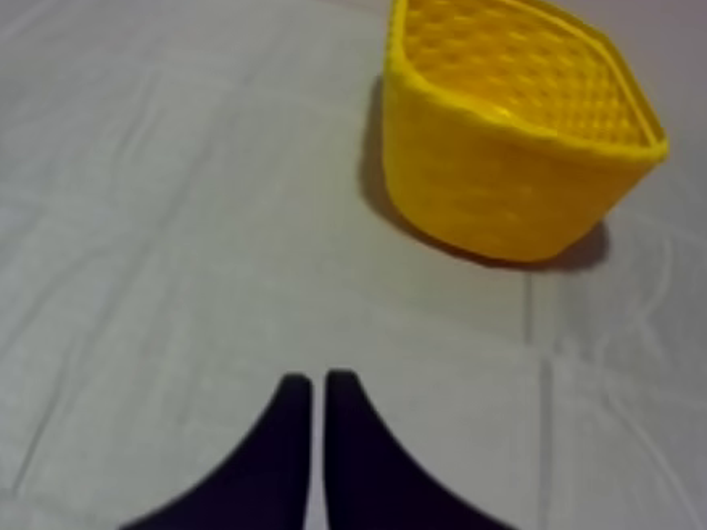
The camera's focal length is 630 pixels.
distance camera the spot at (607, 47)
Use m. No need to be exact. 0.43
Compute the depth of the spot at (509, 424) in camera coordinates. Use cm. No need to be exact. 30
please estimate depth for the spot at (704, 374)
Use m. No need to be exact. 0.36
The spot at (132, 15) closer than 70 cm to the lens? yes
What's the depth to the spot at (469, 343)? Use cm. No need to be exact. 33
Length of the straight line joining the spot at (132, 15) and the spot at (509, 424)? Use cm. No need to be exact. 45
